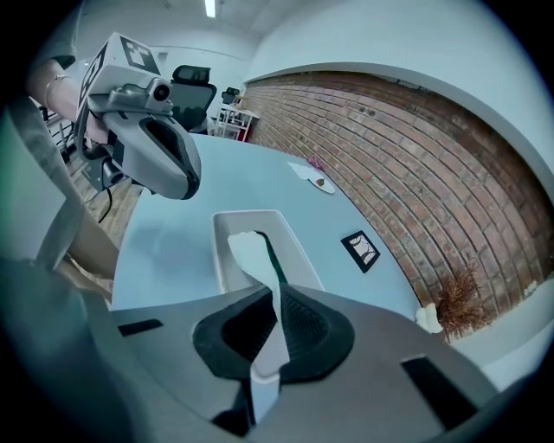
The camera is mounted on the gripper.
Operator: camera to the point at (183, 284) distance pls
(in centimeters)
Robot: Around 15.5 centimeters.
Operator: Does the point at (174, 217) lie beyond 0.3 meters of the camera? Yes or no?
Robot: no
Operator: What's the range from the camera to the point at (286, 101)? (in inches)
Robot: 44.2 inches.
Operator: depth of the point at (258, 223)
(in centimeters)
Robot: The depth is 20.6 centimeters.
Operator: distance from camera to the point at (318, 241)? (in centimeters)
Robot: It's roughly 32.5 centimeters from the lens.
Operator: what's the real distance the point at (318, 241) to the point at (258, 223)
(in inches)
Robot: Estimated: 7.4 inches.
